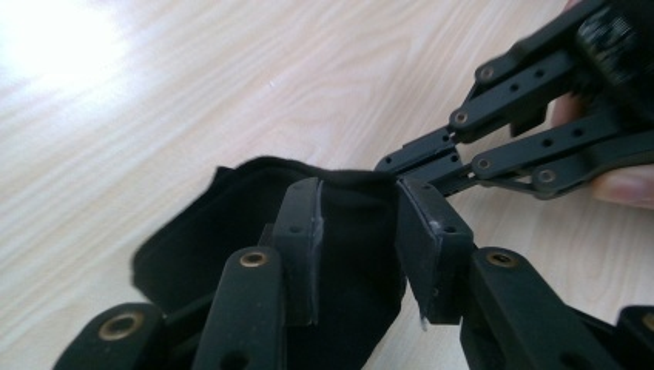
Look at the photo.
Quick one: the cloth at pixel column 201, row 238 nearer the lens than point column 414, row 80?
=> Yes.
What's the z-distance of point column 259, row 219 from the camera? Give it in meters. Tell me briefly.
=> Point column 259, row 219 lies at roughly 0.145m from the camera.
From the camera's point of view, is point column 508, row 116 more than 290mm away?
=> No.
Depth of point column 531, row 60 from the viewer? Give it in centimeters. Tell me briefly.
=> In this image, the depth of point column 531, row 60 is roughly 13.4cm.
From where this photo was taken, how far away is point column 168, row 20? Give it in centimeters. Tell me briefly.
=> The range from the camera to point column 168, row 20 is 21.2cm.
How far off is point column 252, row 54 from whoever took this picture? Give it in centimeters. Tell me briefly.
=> The z-distance from the camera to point column 252, row 54 is 21.1cm.
